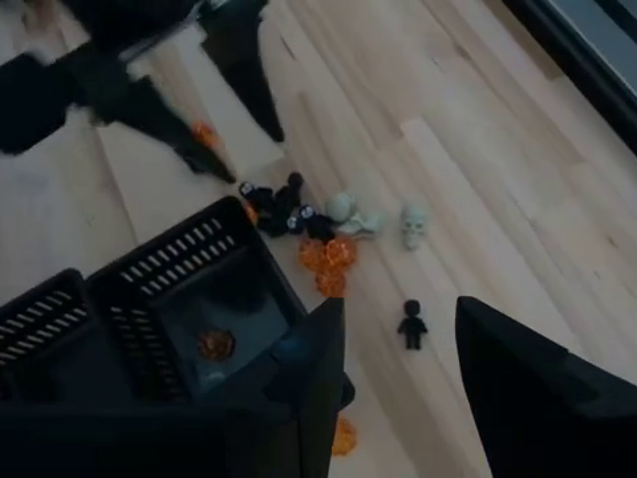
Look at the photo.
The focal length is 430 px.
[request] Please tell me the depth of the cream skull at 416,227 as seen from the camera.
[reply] About 12.5 in
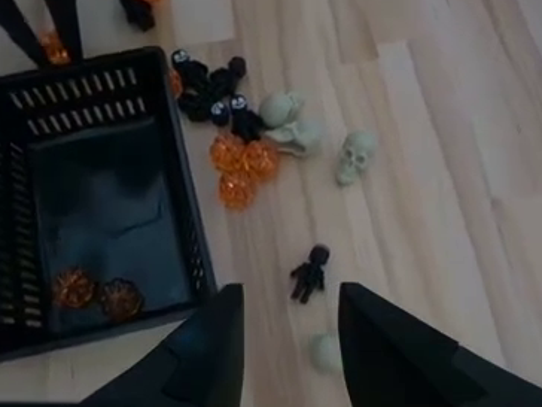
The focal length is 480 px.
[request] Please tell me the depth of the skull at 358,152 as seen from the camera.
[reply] About 12.1 in
